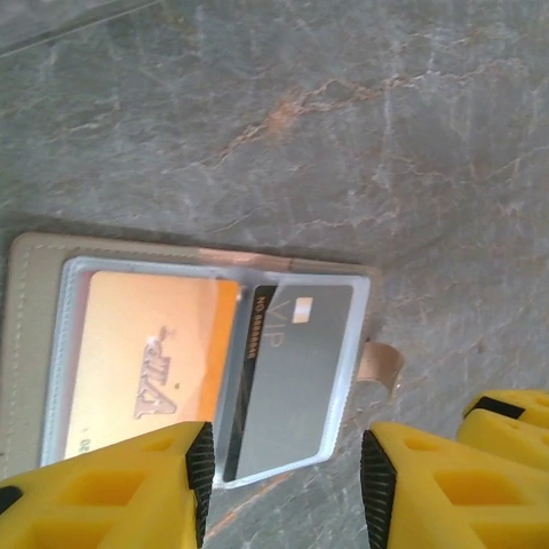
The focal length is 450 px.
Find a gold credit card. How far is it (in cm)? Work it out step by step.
Location: (156, 334)
Endpoints: (78, 359), (221, 379)
Apparent span = √((221 − 78)² + (379 − 359)²) = 144 px
True span ≈ 5.2 cm
Distance from the camera = focal length × true span / apparent span = 450 × 5.2 / 144 = 16.2 cm
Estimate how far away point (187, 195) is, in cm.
15.7
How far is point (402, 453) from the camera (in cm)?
7.5
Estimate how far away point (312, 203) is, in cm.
19.3
